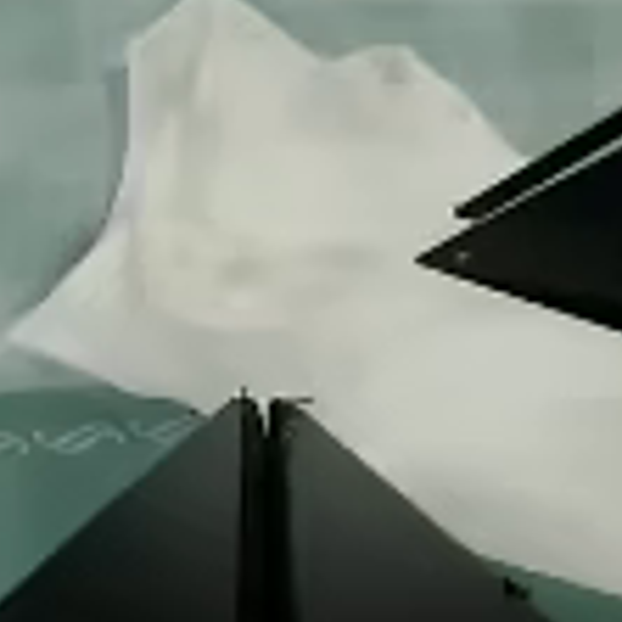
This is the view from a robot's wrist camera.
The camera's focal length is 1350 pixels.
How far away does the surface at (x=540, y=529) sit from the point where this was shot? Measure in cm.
It's 52.5 cm away.
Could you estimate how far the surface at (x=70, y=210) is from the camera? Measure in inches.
I'd estimate 19.2 in.
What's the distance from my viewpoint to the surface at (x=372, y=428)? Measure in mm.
Maybe 510 mm.
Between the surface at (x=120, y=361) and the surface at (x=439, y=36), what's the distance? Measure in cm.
About 20.0 cm.
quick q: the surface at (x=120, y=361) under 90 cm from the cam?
yes
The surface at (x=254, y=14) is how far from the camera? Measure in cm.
Roughly 53.5 cm from the viewpoint.
